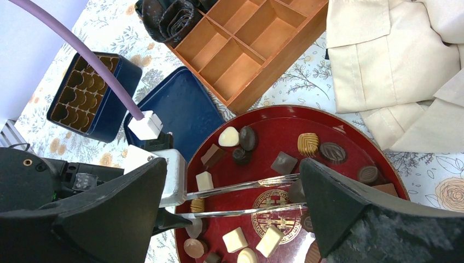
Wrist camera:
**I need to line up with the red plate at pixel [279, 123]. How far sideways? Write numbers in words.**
Right by seven centimetres

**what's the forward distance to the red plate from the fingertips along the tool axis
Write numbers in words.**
Sixteen centimetres

